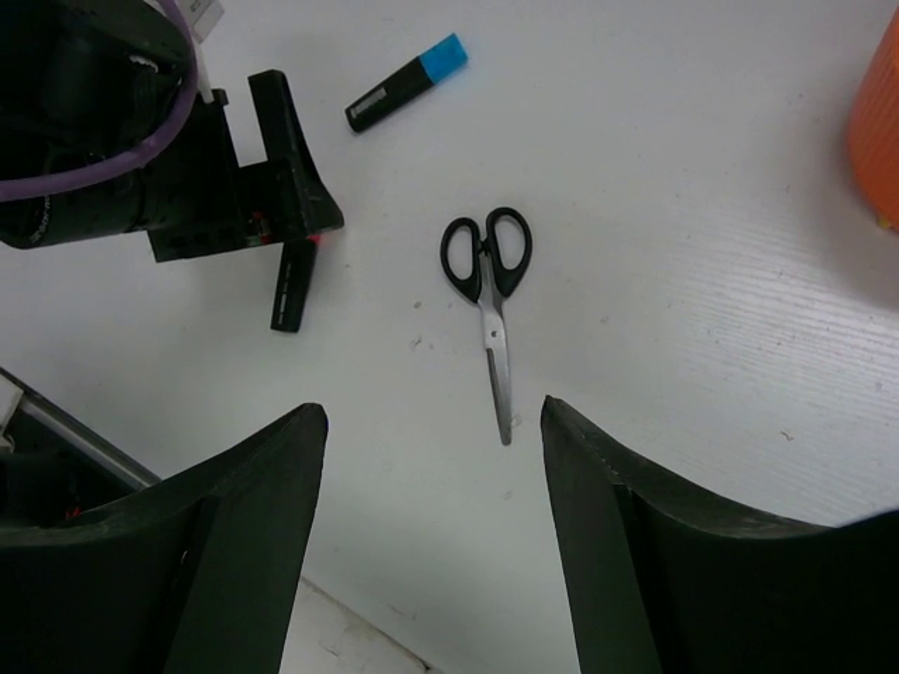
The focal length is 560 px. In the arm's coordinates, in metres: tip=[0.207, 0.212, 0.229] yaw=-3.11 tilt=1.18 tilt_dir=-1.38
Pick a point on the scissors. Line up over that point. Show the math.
Scissors: at (492, 284)
Where the gripper would land: (571, 460)
Error right in the image ≈ -0.042 m
Error up in the image ≈ 0.117 m
Image right, in the arm's axes = (cos(yaw), sin(yaw)) = (cos(-3.11), sin(-3.11)) = (-1.000, -0.032)
Image up, in the arm's axes = (-sin(yaw), cos(yaw)) = (0.032, -1.000)
Move = error right * image right + error up * image up = -0.042 * (-1.000, -0.032) + 0.117 * (0.032, -1.000) = (0.046, -0.116) m
Goal = tip + move = (0.207, 0.212) + (0.046, -0.116) = (0.253, 0.096) m
Distance to move = sqrt(0.046^2 + (-0.116)^2) = 0.125 m
Lined up already (within 0.02 m)? 0.125 >= 0.02, so no
